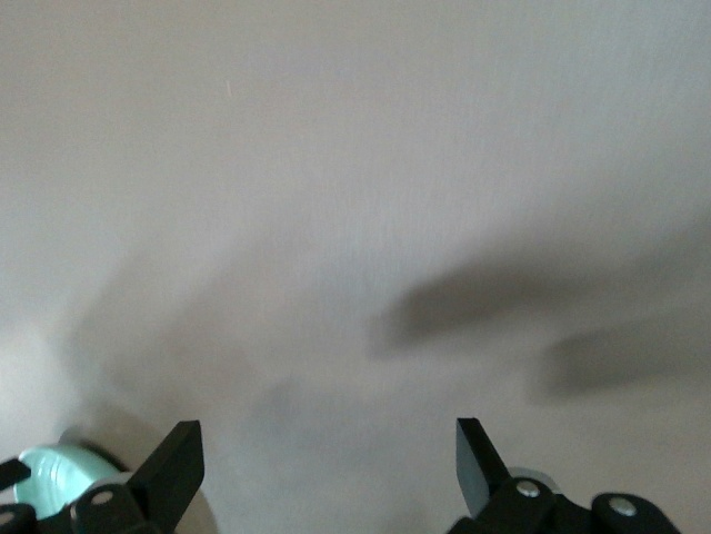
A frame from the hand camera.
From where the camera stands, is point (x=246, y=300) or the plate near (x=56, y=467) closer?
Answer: Point (x=246, y=300) is in front.
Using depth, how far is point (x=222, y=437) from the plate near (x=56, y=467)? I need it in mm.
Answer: 188mm or so.
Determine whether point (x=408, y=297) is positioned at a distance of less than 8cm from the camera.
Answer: No.
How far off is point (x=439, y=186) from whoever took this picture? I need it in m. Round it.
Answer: Its depth is about 0.16m.
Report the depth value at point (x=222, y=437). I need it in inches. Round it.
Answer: It's roughly 10in from the lens.
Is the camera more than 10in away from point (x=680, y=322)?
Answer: No.
